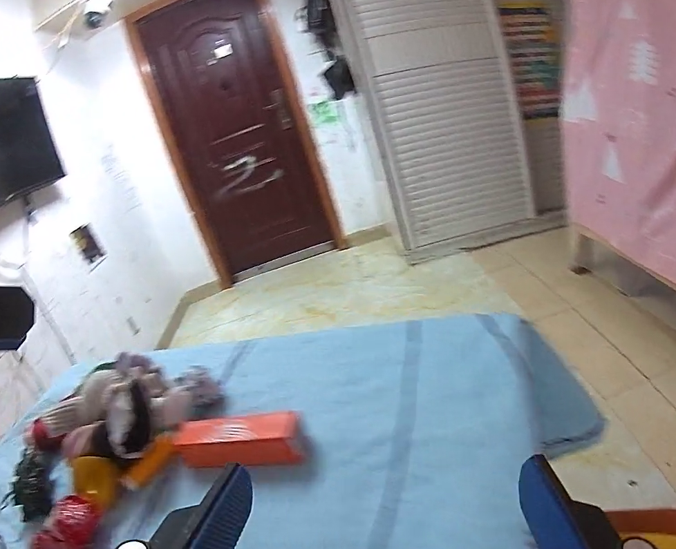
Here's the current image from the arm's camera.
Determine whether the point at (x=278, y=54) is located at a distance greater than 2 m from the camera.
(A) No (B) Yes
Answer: B
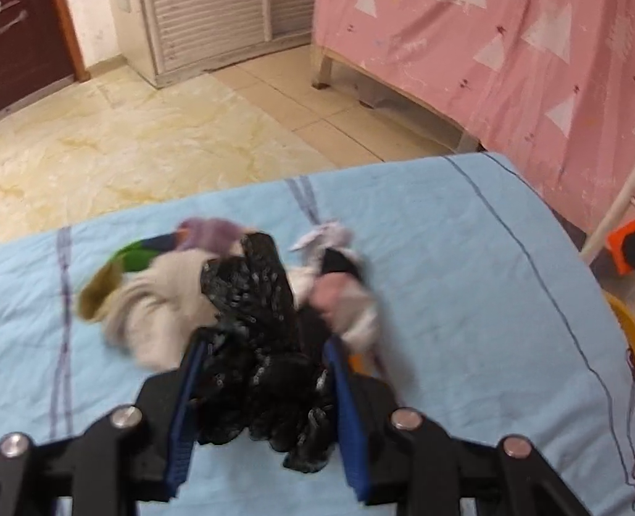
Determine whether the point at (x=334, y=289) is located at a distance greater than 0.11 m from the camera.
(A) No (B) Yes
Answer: B
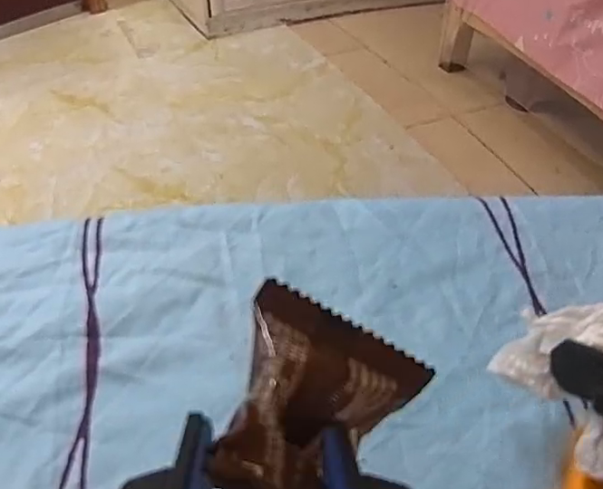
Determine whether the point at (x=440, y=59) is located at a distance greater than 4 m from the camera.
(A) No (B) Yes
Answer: A
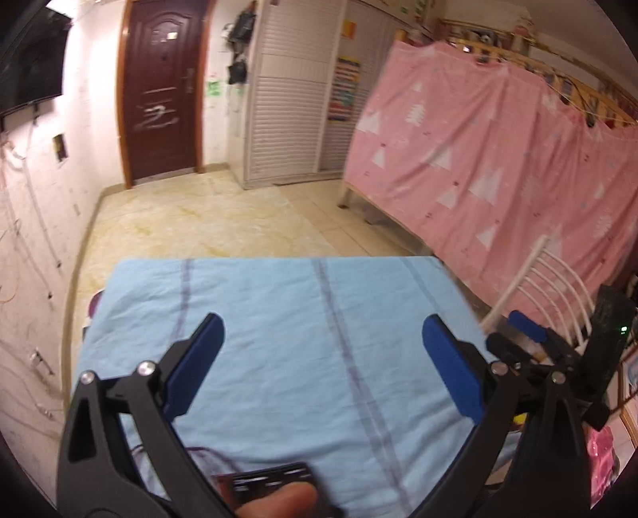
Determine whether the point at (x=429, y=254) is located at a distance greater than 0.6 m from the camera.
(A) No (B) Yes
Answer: B
